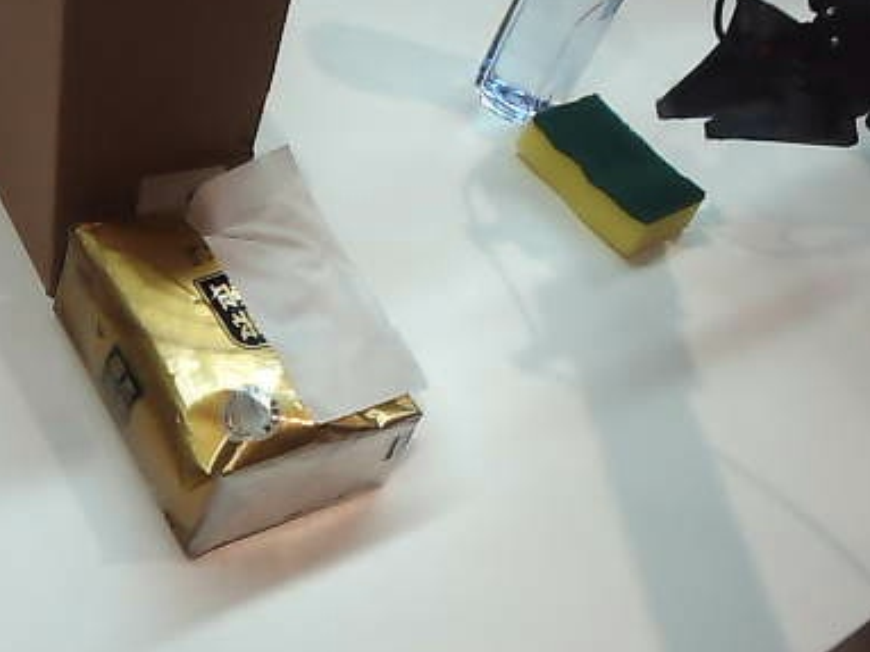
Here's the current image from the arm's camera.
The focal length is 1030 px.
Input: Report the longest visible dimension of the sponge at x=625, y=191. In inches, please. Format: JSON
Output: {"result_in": 4.4}
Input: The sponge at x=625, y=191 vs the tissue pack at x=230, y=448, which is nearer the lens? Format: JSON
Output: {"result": "tissue pack"}
